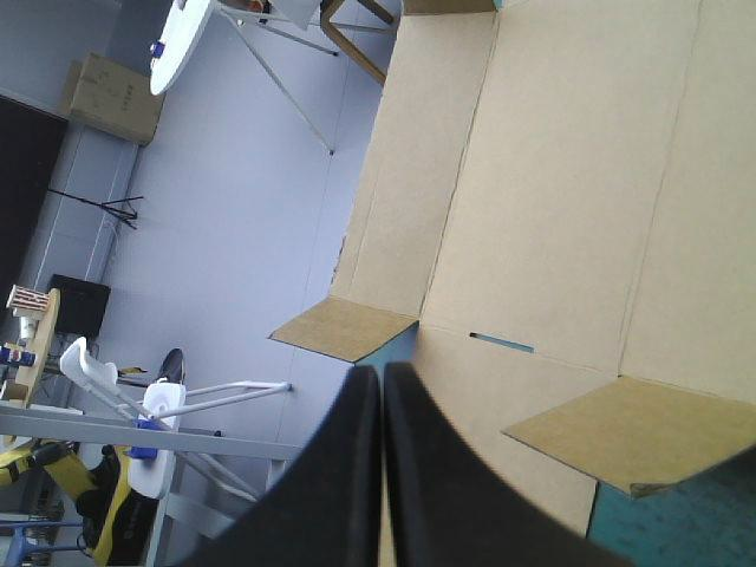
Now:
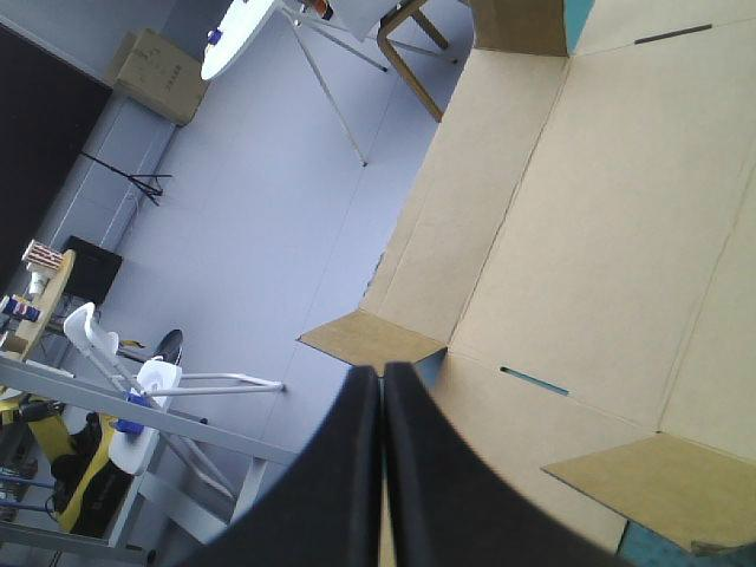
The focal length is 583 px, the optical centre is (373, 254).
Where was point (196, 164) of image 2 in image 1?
[166, 181]
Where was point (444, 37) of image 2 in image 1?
[388, 11]
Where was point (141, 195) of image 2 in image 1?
[116, 221]
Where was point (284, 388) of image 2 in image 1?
[290, 387]
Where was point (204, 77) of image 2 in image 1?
[155, 92]
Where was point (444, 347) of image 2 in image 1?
[416, 321]
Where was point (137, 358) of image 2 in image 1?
[141, 384]
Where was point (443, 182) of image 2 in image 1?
[391, 159]
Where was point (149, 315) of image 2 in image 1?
[146, 340]
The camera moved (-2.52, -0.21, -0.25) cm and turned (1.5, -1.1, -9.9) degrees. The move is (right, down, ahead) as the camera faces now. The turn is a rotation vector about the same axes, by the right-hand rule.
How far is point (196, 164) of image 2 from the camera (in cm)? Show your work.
In image 1: (166, 181)
Lens distortion: small
With the camera's turn undone = (166, 181) rotated by (-1.5, 1.1, 9.9) degrees = (193, 164)
Shift in x = 193 - 196 = -3 px, too small to triangulate
Depth by eye ≈ 505.1 cm
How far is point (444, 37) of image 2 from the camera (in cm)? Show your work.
In image 1: (388, 11)
Lens distortion: small
With the camera's turn undone = (388, 11) rotated by (-1.5, 1.1, 9.9) degrees = (439, 35)
Shift in x = 439 - 444 = -5 px, too small to triangulate
Depth by eye ≈ 269.0 cm
